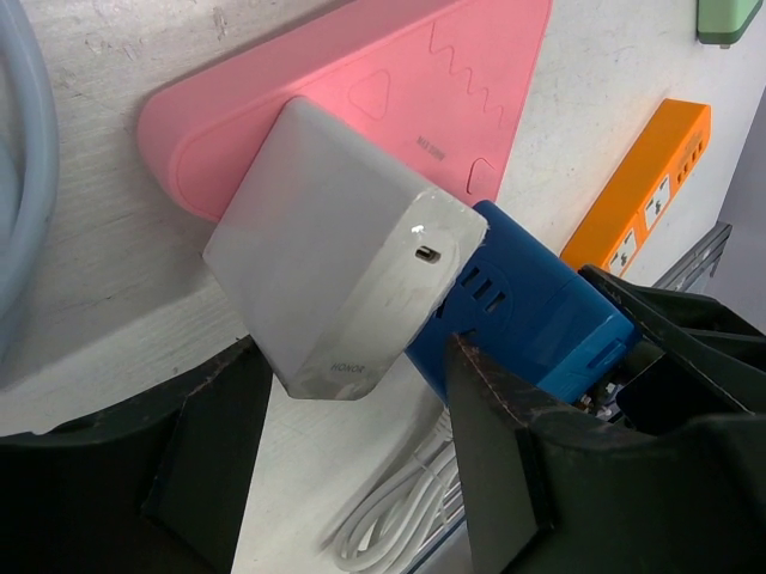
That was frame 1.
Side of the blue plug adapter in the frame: right.
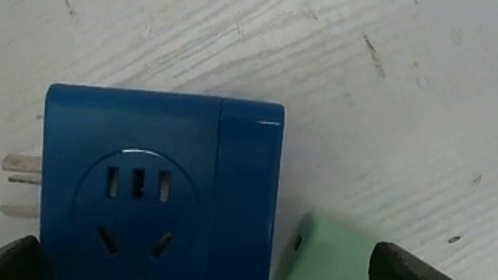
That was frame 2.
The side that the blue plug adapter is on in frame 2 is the left.
